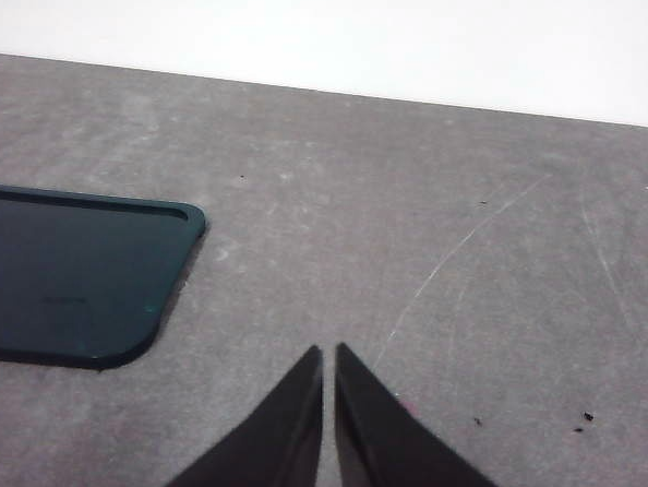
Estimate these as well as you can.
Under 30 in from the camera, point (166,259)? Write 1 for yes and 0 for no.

1

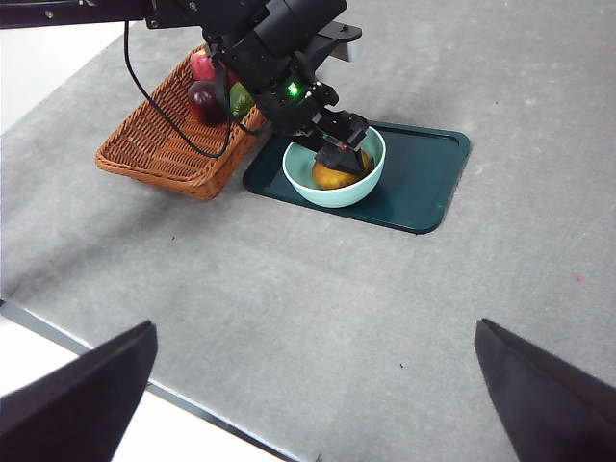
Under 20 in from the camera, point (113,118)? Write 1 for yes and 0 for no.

0

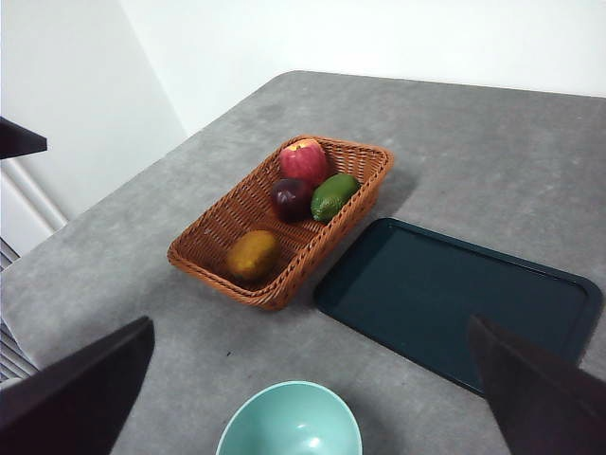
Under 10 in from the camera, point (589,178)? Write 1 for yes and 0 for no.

0

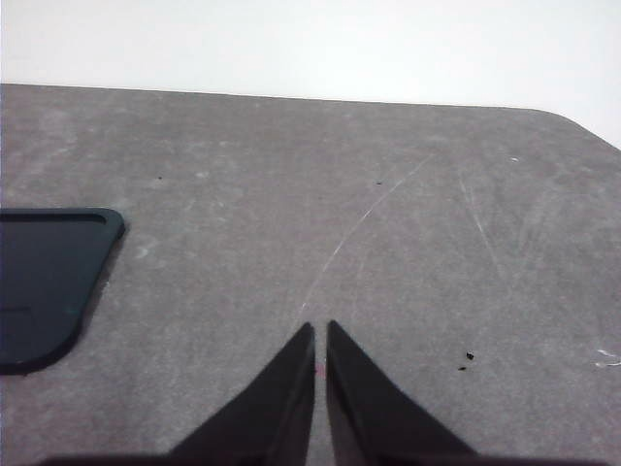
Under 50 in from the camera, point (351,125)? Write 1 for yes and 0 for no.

1

